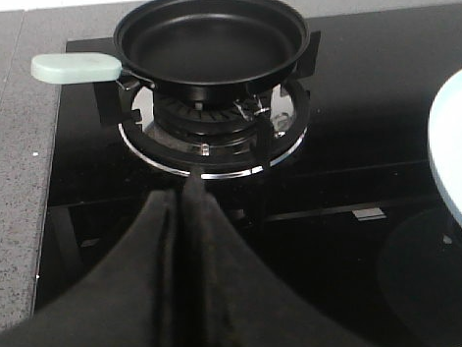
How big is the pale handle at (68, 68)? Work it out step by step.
Real span: about 6.1 cm
Endpoints: (31, 70), (120, 66)
Span in pixels = sqrt((120 - 31)^2 + (70 - 66)^2) = 89 px
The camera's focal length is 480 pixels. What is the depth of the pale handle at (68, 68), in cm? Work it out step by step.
Distance = focal length * real span / span in pixels = 480 * 6.1 / 89 = 32.9 cm
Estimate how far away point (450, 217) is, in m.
0.356
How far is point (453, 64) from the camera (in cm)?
51.1
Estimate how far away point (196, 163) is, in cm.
38.6
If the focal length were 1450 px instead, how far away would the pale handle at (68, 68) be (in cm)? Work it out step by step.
Distance = focal length * real span / span in pixels = 1450 * 6.1 / 89 = 99.4 cm
